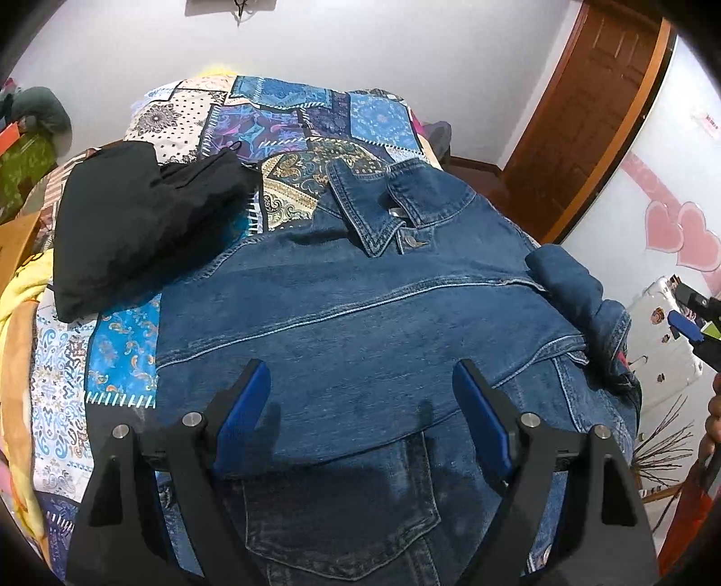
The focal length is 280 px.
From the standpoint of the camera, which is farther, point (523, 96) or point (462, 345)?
point (523, 96)

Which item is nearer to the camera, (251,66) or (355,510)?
(355,510)

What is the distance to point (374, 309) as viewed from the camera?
0.687 ft

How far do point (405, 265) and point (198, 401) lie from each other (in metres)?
0.206

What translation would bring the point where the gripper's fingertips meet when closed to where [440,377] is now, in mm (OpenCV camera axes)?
(51, 19, 36)

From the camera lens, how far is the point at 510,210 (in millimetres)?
1675

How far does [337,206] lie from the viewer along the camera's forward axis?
0.864 feet

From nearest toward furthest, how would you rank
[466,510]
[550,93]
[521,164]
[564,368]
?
1. [466,510]
2. [564,368]
3. [550,93]
4. [521,164]

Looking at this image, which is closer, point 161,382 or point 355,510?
point 355,510

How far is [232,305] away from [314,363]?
0.092 meters

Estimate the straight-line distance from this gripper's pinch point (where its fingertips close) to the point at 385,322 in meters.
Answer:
0.072

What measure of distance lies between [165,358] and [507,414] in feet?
0.779

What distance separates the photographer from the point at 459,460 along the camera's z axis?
5.27 inches

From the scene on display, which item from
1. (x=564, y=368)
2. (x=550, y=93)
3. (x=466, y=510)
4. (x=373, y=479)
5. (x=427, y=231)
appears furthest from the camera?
(x=550, y=93)

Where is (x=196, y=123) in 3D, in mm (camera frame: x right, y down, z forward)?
(-310, -319, 382)

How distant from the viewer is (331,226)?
26.3cm

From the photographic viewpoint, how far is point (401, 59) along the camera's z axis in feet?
3.550

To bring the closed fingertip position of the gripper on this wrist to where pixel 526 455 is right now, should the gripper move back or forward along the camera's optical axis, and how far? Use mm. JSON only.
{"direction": "back", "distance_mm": 75}

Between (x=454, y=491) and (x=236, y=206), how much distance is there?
1.090 feet

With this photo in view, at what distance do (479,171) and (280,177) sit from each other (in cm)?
213.7

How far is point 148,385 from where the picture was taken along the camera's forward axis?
0.643 ft

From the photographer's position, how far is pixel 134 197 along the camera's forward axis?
0.708 ft

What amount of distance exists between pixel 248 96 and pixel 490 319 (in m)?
0.653

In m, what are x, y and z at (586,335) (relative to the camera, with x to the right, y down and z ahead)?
(0.201, 0.038, 0.183)

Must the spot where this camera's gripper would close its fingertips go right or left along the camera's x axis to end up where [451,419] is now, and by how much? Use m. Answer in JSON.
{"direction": "right", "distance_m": 0.056}

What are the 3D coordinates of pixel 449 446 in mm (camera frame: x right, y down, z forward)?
(54, 93, 142)

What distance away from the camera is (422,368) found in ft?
0.565
